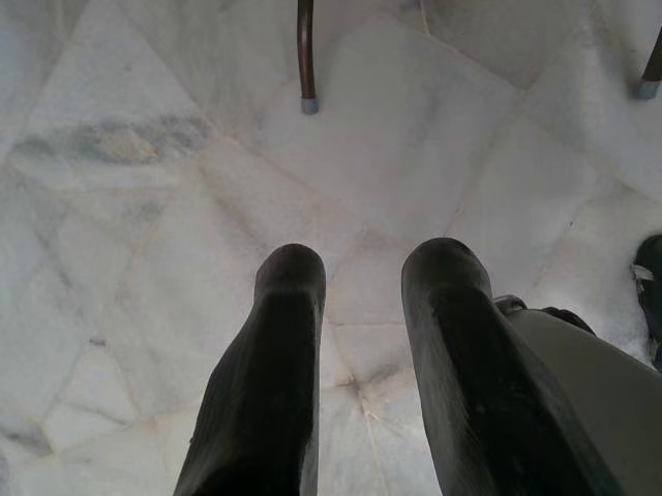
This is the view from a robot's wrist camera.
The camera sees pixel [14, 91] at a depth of 24.4 inches.
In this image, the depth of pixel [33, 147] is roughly 24.6 inches.
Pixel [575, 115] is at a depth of 20.3 inches.
